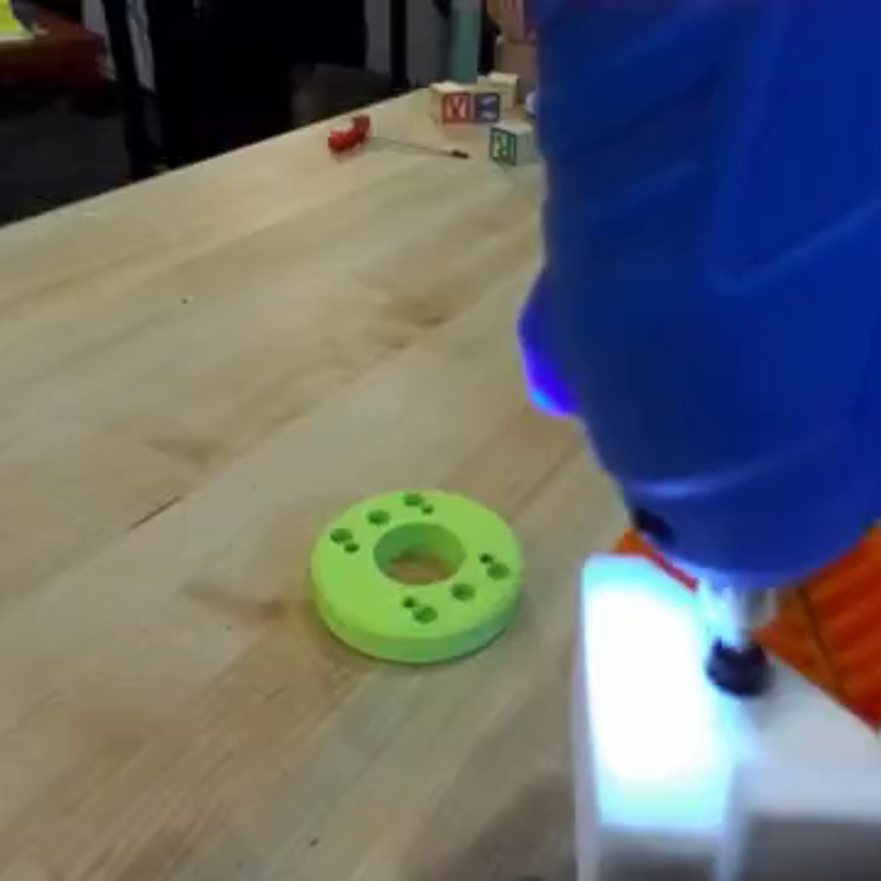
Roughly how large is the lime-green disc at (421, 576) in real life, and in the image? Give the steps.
Real size ≈ 8.6 cm
Endpoints: (312, 576), (522, 576)
Size in pixels = 522 - 312 = 210 px
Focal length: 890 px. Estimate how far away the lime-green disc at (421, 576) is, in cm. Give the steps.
Depth = focal length × real size / size in pixels = 890 × 8.6 / 210 = 36.4 cm
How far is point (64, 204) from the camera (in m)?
2.641
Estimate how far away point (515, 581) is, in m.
0.369
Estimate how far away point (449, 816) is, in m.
0.306
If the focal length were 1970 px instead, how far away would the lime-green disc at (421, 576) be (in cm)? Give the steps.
Depth = focal length × real size / size in pixels = 1970 × 8.6 / 210 = 80.7 cm
